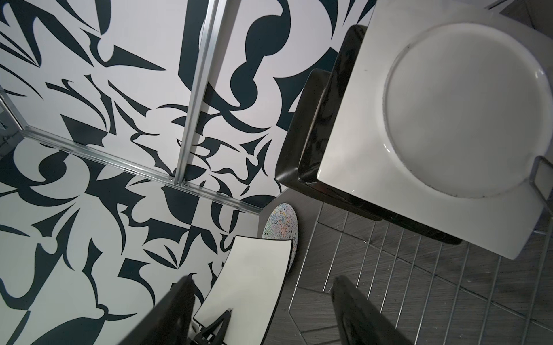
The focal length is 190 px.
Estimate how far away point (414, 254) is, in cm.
28.7
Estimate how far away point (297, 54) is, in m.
0.43
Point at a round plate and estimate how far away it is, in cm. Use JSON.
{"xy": [469, 102], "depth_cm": 18.2}
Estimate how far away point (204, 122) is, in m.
0.60
